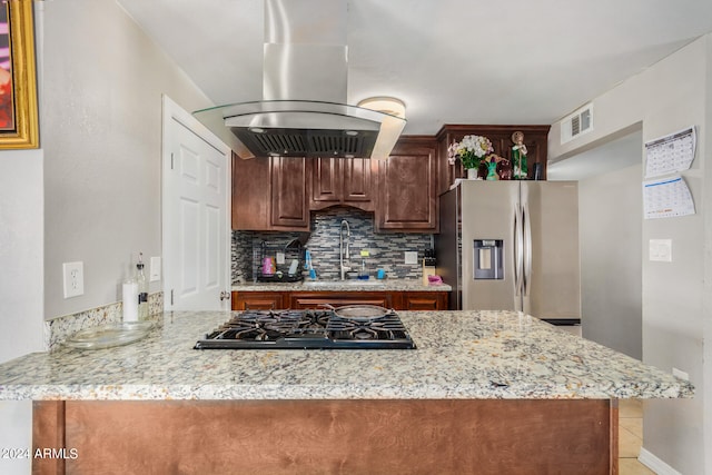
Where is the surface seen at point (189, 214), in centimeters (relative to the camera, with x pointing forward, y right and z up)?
(231, -105, 15)

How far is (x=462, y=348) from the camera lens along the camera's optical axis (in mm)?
1205

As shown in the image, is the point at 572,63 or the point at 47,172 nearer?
the point at 47,172

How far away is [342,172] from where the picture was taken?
3.38 metres

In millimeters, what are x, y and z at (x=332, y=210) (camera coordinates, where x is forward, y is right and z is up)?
(3629, -237, 265)

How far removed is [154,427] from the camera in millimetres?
1009

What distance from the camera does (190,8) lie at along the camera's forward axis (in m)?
1.60

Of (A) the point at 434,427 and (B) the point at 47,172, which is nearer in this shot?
(A) the point at 434,427

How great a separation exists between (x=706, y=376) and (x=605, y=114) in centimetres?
170

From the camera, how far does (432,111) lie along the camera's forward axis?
2840 mm

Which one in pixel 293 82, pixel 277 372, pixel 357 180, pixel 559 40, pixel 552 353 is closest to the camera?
pixel 277 372

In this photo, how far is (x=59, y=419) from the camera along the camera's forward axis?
99cm

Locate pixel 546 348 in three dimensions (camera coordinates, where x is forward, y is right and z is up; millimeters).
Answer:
(1205, 629, -366)

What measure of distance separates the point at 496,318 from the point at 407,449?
0.89 m

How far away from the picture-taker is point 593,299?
14.3 feet

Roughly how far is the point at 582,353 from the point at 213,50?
2159mm

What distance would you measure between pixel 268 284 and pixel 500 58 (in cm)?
242

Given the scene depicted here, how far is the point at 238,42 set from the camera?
187cm

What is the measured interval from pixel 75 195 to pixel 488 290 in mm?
2588

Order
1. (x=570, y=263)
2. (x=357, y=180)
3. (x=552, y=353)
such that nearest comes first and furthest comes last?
(x=552, y=353) → (x=570, y=263) → (x=357, y=180)

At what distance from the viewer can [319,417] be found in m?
1.01

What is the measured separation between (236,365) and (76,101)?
1.13m

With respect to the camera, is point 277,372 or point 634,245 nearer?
point 277,372
